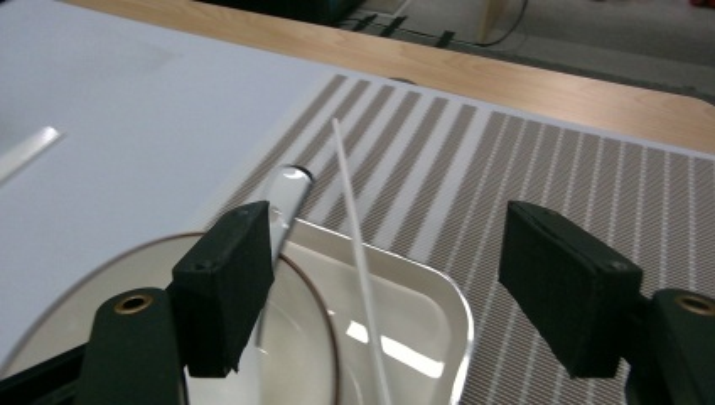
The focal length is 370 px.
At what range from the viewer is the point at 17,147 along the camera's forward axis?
11.91 inches

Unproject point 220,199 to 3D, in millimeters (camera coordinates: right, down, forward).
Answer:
(-93, -1, 249)

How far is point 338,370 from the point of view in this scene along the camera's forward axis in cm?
11.5

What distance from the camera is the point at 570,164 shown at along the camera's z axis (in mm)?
242

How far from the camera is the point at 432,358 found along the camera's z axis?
0.176m

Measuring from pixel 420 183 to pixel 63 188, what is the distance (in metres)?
0.261

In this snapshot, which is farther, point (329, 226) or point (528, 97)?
point (528, 97)

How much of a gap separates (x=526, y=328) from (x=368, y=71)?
0.883 ft

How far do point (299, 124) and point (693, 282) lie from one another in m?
0.263

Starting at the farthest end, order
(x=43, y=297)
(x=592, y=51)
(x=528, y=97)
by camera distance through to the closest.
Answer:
(x=592, y=51)
(x=528, y=97)
(x=43, y=297)

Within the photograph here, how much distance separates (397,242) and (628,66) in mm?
1587

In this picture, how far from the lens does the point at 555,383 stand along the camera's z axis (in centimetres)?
16.7

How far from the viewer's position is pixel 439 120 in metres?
0.277

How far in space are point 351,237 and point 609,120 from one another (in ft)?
0.780

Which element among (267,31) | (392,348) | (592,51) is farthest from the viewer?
(592,51)

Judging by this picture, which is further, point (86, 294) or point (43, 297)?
point (43, 297)

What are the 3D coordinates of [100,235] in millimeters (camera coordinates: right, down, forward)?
(-169, 22, 240)

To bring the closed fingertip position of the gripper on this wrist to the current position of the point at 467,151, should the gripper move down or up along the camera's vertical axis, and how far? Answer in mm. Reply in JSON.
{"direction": "up", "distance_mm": 42}

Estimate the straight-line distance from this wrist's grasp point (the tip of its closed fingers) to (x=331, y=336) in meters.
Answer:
0.042

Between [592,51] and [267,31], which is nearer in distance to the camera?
[267,31]

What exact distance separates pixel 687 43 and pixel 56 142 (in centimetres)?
195.3

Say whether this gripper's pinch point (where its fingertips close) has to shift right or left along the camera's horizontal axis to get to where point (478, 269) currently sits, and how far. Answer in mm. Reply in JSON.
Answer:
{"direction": "right", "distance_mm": 59}

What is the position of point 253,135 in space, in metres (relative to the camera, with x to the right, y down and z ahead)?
(-0.080, -0.052, 0.285)

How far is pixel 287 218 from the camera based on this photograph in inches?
5.34

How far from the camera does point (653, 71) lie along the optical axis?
4.327 ft

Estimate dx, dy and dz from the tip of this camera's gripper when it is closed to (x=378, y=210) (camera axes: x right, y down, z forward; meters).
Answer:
(0.005, -0.001, 0.120)

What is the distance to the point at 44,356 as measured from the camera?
0.426 feet
